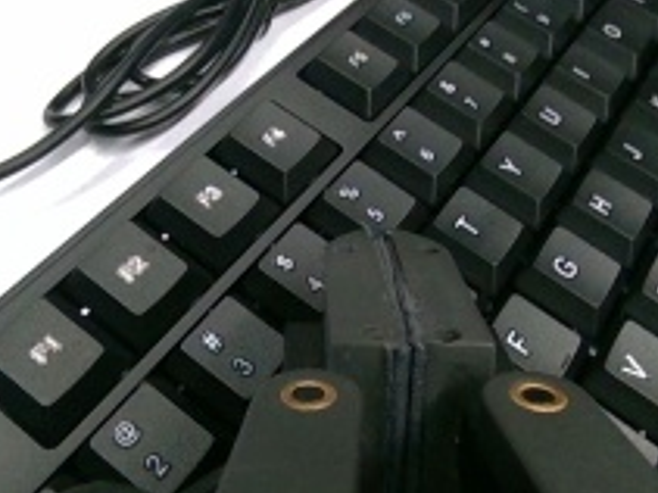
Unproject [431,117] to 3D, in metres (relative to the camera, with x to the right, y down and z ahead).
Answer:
(0.022, -0.027, 0.144)

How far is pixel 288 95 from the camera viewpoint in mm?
142

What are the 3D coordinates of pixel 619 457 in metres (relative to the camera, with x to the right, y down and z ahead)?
(0.025, 0.018, 0.059)

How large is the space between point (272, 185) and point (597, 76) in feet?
0.27

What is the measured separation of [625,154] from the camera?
0.476 feet

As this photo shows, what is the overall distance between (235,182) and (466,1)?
0.08 meters

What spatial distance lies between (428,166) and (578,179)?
0.04m

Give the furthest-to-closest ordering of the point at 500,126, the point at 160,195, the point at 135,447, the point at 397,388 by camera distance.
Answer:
the point at 500,126
the point at 160,195
the point at 135,447
the point at 397,388

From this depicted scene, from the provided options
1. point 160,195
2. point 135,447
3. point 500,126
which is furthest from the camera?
point 500,126

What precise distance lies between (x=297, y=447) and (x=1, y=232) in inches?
3.97

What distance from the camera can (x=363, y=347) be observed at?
7.5cm

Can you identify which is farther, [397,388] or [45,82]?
[45,82]

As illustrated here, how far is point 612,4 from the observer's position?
6.83 inches

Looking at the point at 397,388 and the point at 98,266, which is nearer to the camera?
the point at 397,388

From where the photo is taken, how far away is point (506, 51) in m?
0.16

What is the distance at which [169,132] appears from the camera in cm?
15.6

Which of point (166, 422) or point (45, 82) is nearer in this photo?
point (166, 422)

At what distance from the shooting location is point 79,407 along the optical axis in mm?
101

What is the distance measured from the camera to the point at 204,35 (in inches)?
6.72

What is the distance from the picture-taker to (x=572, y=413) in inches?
2.58

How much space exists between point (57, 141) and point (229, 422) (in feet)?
0.23

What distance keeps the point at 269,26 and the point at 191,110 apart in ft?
0.12

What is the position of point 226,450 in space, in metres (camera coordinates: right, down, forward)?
(-0.016, 0.031, 0.102)
